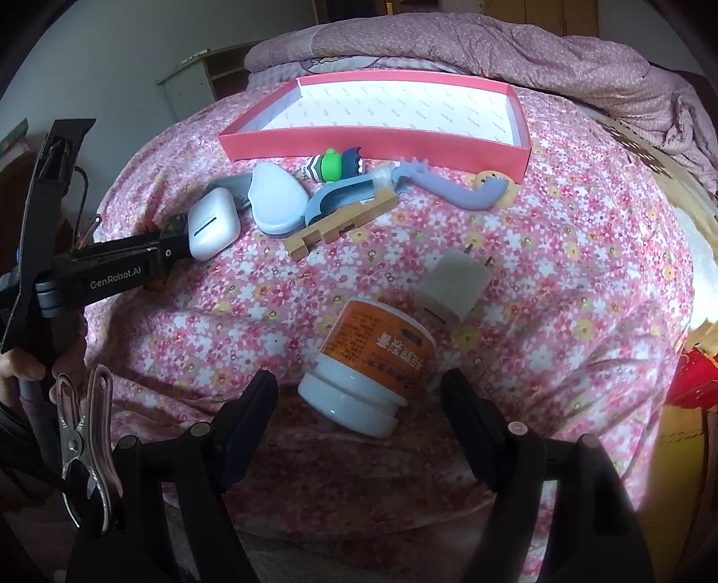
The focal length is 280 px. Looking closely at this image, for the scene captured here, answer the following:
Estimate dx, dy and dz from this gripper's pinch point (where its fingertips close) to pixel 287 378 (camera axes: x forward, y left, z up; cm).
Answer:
(-0.3, 3.6, 0.0)

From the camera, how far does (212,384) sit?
0.425ft

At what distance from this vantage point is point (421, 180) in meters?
0.17

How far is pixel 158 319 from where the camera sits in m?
0.15

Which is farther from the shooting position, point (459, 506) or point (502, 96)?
point (502, 96)

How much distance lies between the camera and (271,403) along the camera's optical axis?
0.10m

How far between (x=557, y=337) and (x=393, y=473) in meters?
0.10

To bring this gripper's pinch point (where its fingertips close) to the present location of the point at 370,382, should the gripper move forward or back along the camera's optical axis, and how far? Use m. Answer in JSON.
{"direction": "back", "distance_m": 0.039}

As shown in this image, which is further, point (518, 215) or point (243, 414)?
point (518, 215)

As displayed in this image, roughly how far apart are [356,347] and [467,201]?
12.1 centimetres

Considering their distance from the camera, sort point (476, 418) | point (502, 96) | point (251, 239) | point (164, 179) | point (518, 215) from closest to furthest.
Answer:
1. point (476, 418)
2. point (518, 215)
3. point (251, 239)
4. point (502, 96)
5. point (164, 179)

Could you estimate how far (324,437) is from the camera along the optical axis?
10.4 cm

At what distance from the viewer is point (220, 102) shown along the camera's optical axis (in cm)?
47.0

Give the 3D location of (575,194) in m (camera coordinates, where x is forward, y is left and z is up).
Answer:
(0.152, -0.167, 0.082)

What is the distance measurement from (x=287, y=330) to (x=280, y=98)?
315mm

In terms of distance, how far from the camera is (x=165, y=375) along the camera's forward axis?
0.14m

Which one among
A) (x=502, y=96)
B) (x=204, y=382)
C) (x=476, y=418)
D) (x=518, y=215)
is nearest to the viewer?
(x=476, y=418)

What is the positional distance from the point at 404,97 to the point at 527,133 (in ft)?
0.57

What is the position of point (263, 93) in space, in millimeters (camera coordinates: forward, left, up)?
(473, 221, 477)

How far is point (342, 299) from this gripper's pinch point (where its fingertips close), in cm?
4.3

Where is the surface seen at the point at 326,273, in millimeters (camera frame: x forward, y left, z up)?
(156, 19, 16)

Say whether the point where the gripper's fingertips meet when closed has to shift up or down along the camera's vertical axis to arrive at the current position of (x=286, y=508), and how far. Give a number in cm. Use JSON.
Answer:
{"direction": "down", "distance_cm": 4.6}

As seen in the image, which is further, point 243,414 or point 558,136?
point 558,136

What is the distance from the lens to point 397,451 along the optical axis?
0.10 metres

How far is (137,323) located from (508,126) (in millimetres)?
378

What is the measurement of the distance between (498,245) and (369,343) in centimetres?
10.6

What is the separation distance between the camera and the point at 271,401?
9.9 cm
